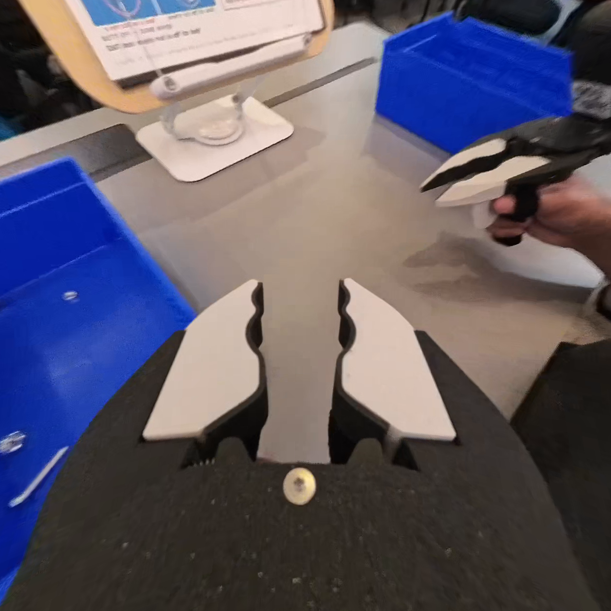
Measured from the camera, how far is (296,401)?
0.867 feet

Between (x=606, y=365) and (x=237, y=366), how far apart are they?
14.47 inches

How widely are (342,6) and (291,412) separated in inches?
146.10

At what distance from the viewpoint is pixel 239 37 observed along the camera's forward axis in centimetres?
30.0

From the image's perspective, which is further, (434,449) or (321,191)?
(321,191)

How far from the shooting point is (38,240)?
0.930 ft

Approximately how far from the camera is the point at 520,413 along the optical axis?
0.27 metres

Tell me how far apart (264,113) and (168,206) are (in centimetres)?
26.4

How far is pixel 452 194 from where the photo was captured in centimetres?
25.7

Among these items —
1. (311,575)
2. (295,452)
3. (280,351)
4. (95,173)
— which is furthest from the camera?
(95,173)

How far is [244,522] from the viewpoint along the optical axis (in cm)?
4.5

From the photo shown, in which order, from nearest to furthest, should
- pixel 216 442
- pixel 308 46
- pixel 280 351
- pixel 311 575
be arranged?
pixel 311 575 < pixel 216 442 < pixel 280 351 < pixel 308 46

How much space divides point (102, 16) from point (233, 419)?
37.5cm

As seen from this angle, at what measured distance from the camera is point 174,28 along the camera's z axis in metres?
0.27

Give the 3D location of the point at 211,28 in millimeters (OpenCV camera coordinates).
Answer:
(-102, -301, 283)

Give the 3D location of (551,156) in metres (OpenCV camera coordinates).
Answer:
(0.224, -0.137, 0.242)

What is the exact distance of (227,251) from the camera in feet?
1.12

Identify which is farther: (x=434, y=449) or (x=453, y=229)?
(x=453, y=229)

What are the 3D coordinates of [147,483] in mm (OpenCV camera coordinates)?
(-31, 35, 53)

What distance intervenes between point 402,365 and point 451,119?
1.651ft

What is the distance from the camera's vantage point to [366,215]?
0.38 m

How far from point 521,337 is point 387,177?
0.29 m
